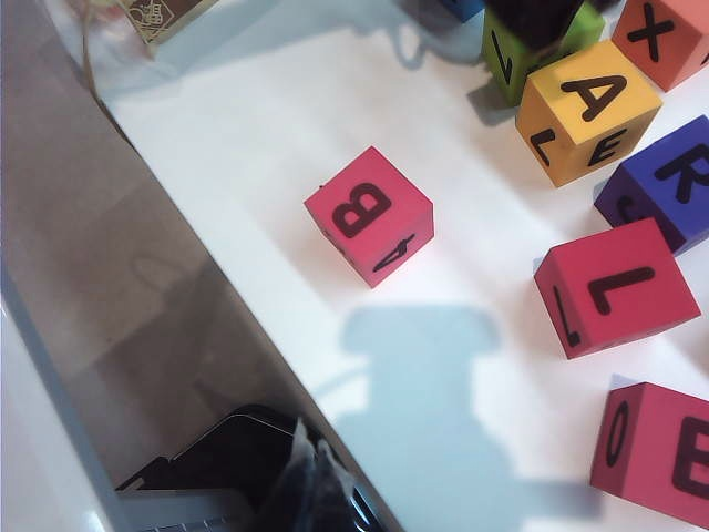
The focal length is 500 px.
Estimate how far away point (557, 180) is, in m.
0.302
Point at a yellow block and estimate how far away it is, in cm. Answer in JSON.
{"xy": [589, 104], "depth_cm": 26.7}
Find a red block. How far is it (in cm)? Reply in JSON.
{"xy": [650, 460], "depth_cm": 21.4}
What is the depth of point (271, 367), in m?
1.071
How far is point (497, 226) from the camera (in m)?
0.307
